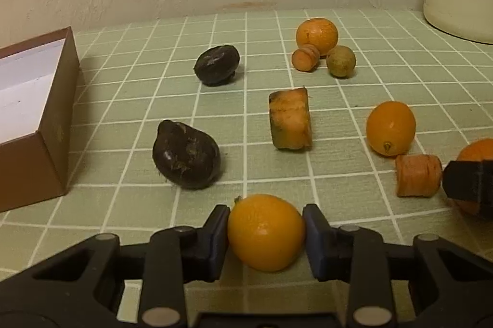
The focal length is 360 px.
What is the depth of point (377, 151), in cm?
20.4
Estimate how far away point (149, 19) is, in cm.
46.9
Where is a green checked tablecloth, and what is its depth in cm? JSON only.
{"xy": [397, 72], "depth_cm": 30.2}
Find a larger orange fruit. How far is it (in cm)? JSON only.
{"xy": [486, 151], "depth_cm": 15.4}
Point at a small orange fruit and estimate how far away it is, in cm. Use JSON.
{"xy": [266, 232], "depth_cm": 12.9}
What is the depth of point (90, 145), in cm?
22.9
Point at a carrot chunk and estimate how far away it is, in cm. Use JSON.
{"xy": [290, 118], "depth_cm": 20.0}
